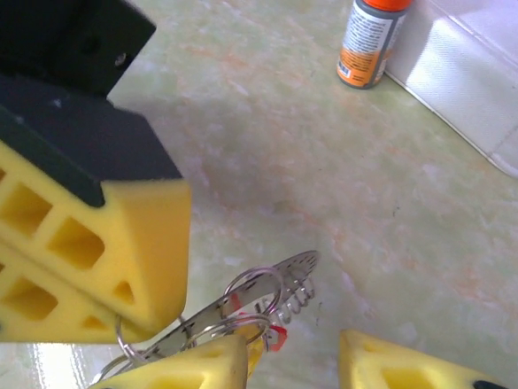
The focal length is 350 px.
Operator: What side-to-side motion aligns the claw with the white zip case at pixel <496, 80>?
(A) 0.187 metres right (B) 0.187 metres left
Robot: A
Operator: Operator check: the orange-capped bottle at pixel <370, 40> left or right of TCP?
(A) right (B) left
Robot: A
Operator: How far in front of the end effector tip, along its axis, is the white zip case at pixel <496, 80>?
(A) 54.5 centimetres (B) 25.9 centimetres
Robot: B
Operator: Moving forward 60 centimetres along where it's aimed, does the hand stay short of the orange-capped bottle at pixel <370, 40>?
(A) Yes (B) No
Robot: B
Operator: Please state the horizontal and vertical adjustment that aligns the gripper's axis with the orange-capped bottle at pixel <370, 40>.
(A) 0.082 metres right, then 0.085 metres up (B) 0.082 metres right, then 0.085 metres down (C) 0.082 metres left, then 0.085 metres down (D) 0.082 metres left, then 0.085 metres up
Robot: A
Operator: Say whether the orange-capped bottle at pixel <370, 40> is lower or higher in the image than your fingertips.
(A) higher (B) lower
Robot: A
